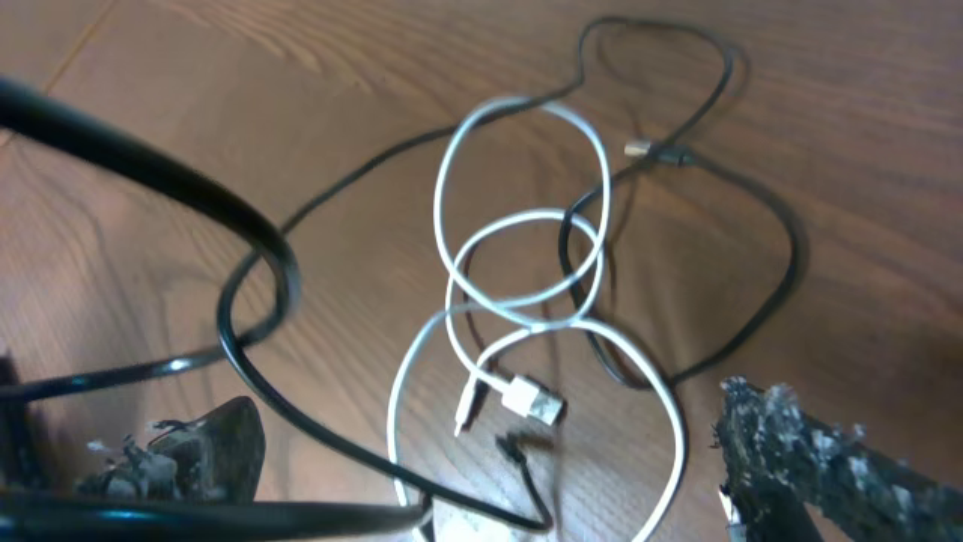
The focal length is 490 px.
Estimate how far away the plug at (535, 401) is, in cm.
23.3
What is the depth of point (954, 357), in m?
0.173
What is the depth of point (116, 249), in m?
0.449
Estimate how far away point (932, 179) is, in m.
0.195
